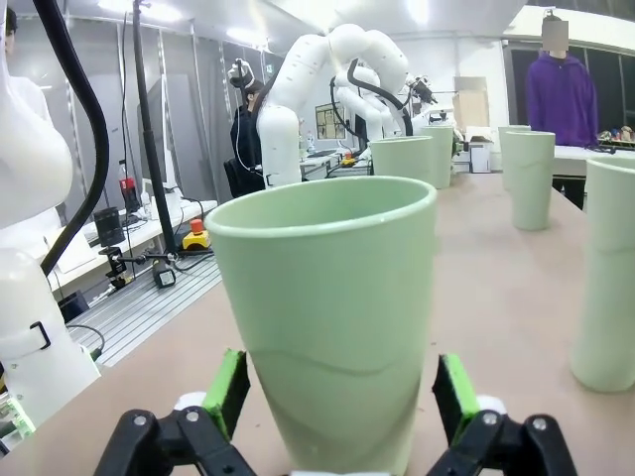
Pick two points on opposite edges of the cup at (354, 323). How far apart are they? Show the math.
Actual size: about 7.6 cm
Opposite edges: (234, 317), (429, 328)
Apparent size = sqrt((429 - 234)^2 + (328 - 317)^2) = 195 px
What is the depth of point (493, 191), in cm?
81.6
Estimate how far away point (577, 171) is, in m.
1.416
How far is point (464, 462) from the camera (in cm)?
7.4
